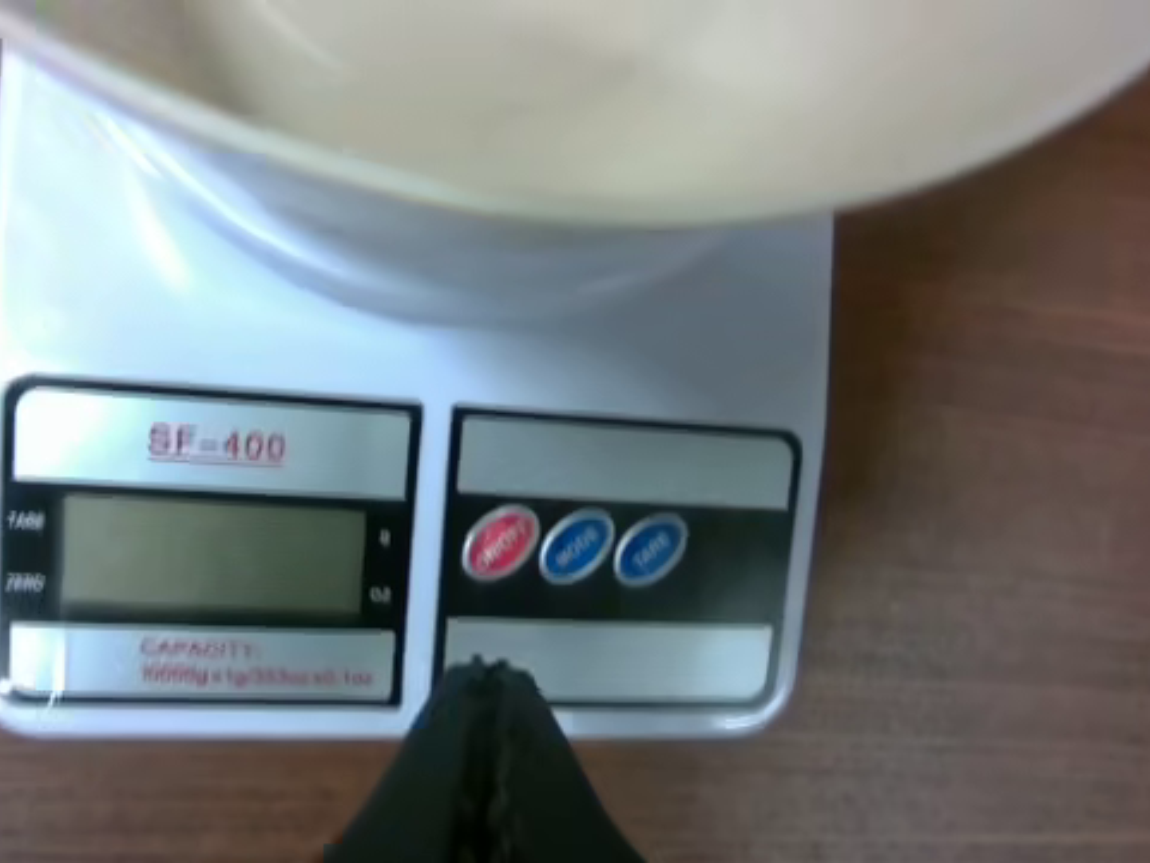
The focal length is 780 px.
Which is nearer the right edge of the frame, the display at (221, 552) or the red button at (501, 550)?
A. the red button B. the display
A.
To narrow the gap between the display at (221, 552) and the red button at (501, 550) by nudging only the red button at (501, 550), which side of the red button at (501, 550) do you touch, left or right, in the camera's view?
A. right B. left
A.
